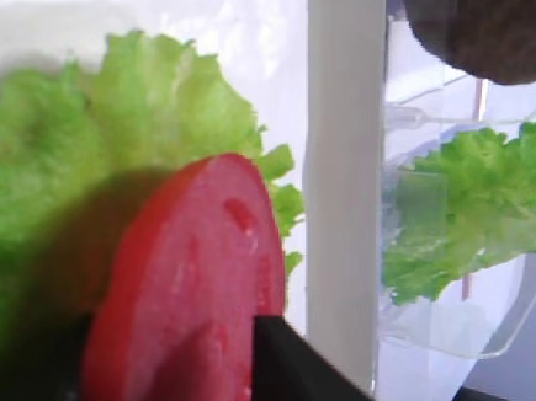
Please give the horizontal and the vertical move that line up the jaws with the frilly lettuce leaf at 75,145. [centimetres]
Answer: left: 2.0; up: 4.2
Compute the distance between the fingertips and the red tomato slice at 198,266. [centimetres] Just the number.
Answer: 2.4
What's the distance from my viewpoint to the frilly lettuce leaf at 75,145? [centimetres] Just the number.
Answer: 11.2
